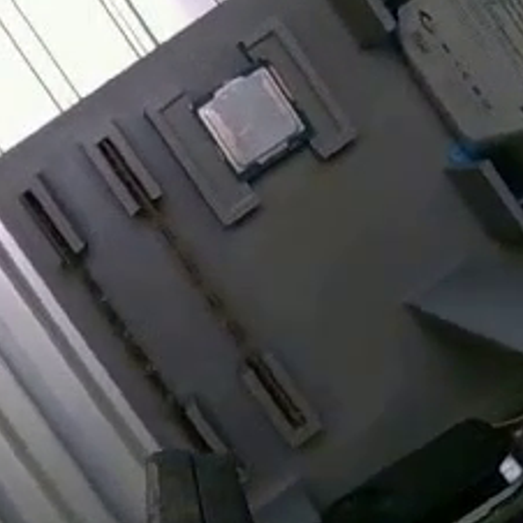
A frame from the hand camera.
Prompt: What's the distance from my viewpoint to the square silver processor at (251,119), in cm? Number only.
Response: 36.0

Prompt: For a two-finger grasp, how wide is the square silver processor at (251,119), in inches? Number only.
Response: 1.3

